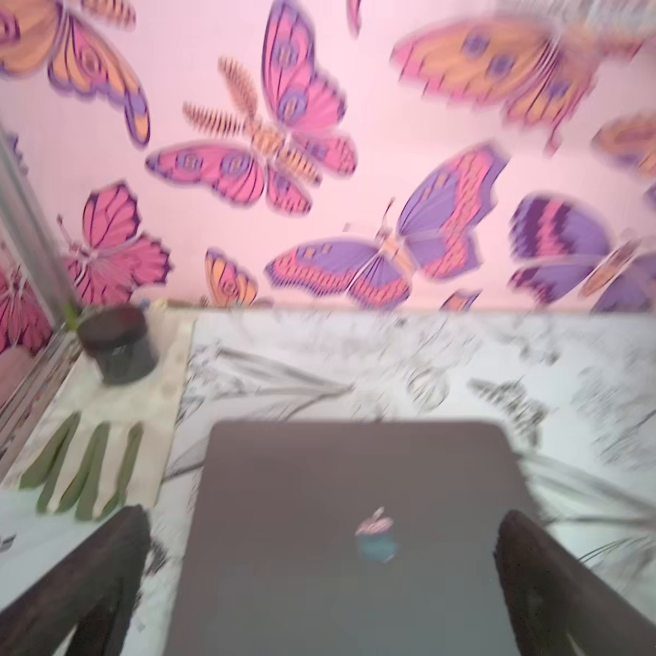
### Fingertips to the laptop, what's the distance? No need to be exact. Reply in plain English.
The gap is 9 inches.

